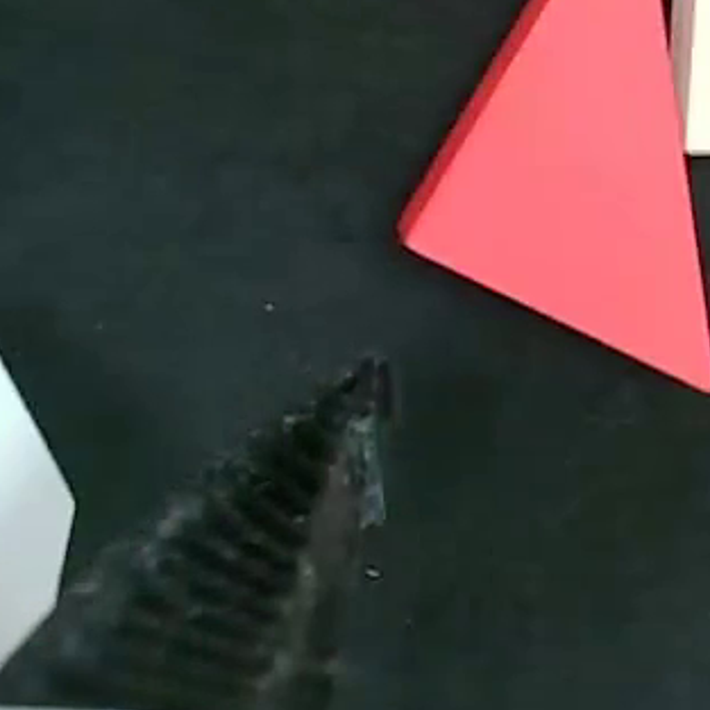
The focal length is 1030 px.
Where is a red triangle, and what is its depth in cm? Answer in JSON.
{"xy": [584, 164], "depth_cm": 16.8}
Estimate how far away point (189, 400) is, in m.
0.178
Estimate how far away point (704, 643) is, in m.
0.244
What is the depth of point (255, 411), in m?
0.183
